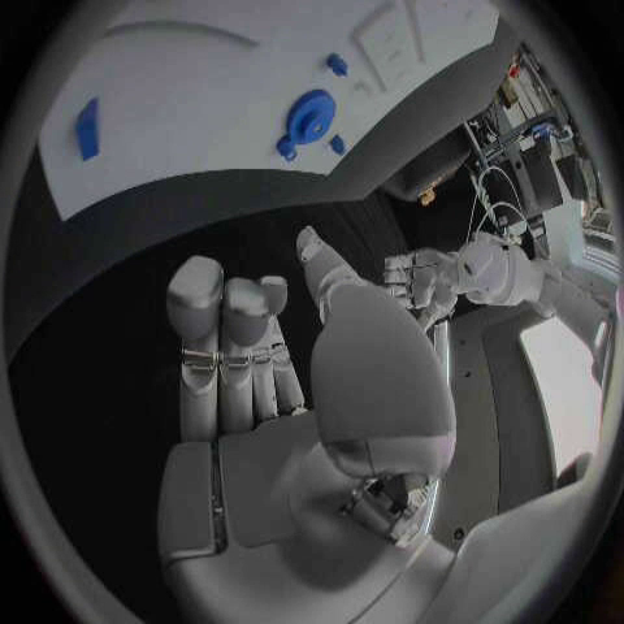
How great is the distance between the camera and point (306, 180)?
0.293 metres

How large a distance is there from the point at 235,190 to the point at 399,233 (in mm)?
2363

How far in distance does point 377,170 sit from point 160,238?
54.4 centimetres

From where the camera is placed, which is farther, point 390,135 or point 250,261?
point 250,261

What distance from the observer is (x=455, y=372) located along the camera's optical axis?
5.558ft

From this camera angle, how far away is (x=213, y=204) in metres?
0.204

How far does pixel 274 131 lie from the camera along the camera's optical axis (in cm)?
15.1

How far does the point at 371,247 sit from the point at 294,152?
4.672ft

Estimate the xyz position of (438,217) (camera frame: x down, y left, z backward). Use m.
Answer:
(-1.034, -1.785, -1.851)

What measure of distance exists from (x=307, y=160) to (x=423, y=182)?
4.017 feet

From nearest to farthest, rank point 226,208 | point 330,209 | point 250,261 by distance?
point 226,208, point 250,261, point 330,209

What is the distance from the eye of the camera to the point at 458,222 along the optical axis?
1.720 metres

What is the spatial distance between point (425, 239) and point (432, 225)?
190 millimetres

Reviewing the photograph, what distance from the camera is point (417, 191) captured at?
3.404 feet

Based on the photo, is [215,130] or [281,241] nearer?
[215,130]

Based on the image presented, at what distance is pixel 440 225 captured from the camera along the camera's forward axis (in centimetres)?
188.5

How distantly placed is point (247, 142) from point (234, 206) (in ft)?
0.350

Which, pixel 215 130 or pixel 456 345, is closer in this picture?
pixel 215 130

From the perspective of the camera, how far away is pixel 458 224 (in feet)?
5.653

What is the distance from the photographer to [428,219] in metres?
1.931

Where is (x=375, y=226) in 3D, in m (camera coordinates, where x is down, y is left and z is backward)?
(-0.691, -0.682, -1.604)

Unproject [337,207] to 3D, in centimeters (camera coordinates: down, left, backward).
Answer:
(-66.1, -23.8, -126.8)

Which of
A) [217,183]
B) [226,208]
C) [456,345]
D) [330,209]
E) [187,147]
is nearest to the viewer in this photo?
[187,147]
